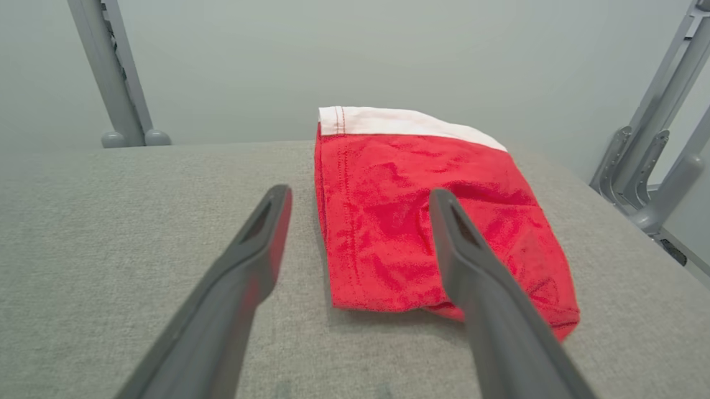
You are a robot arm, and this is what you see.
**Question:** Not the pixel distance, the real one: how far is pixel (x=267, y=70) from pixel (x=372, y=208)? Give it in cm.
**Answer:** Estimated: 43.8cm.

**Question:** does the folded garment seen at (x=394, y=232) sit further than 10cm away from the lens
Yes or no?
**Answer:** Yes.

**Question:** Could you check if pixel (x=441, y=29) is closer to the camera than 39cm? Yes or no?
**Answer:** No.

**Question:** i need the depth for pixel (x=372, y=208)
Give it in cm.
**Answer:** Looks like 21.5cm.

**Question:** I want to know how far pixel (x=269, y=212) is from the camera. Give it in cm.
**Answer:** The camera is 9.4cm from pixel (x=269, y=212).

